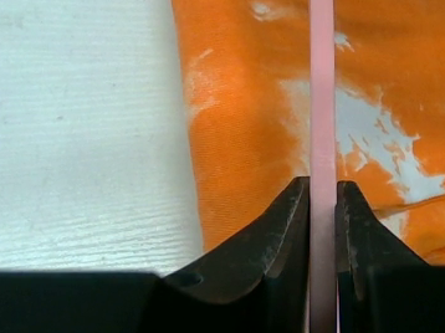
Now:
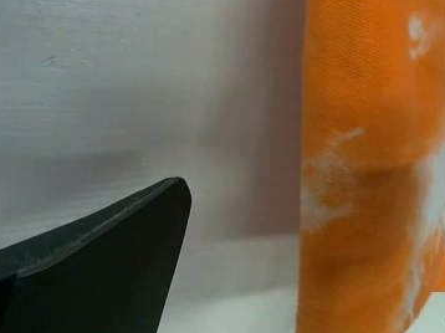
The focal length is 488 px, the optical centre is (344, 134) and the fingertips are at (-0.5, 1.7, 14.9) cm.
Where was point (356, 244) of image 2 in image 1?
[223, 124]
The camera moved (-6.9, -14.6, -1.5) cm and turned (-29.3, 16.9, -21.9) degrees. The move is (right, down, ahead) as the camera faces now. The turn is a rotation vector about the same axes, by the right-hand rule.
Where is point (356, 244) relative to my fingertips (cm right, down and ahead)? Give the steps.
Same point in image 1: (223, 124)
Lens distortion: small
Without the rotation = (223, 124) rotated by (29.3, -16.9, 21.9) degrees = (85, -272)
Disparity in y = -272 − 244 = -516 px
Pixels from centre = -272 − 134 = -406 px
Depth = (focal length × move down − pixels from centre × move ahead) ÷ disparity = (488 × (-14.6) − (-406) × (-1.5)) ÷ (-516) = (-7124.8 − 609) ÷ (-516) = -7733.8 ÷ (-516) = 15.0 cm
Right of the camera = (x − centre x) × depth ÷ focal length = (356 − 344) × 15.0 ÷ 488 = 0.4 cm
Down from the camera = (y − centre y) × depth ÷ focal length = (244 − 134) × 15.0 ÷ 488 = 3.4 cm
Offset = (right, down, depth) − fingertips = (0.4, 3.4, 15.0) − (-0.5, 1.7, 14.9) = (0.9, 1.7, 0.1) cm
Between the fingers? maybe
